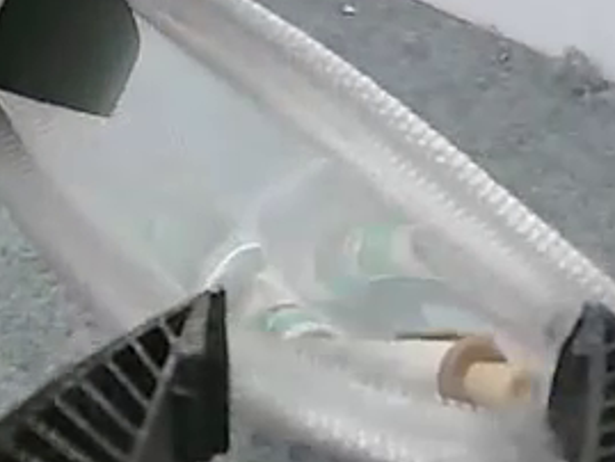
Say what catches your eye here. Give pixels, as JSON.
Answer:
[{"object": "pouch", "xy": [232, 163]}]

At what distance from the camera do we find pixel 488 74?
51.6 cm

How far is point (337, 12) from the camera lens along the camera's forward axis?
0.586m

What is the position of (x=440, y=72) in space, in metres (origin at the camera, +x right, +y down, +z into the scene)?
(0.067, -0.080, 0.518)

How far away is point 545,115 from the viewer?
48.2 centimetres

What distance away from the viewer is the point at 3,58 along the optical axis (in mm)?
169

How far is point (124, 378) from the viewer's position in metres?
0.117

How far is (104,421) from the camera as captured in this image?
0.110 m

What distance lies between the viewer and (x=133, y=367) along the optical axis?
0.122m

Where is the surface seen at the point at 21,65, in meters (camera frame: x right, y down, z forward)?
(-0.049, -0.028, 0.173)

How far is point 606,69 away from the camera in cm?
52.9
